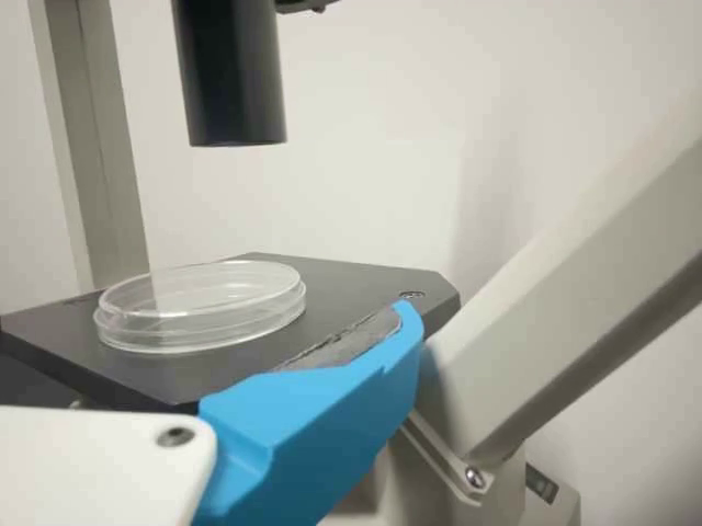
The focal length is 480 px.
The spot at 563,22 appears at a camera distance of 37.4 centimetres.
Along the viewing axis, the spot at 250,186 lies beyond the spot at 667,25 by 25.9 centimetres.
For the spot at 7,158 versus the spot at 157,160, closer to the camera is the spot at 157,160.
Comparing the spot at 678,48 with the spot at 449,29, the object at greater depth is the spot at 449,29.
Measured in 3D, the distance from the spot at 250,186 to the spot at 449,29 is 29.8 centimetres.
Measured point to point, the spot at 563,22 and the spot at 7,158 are 108.3 centimetres apart.
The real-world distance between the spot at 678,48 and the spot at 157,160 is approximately 60.7 centimetres.
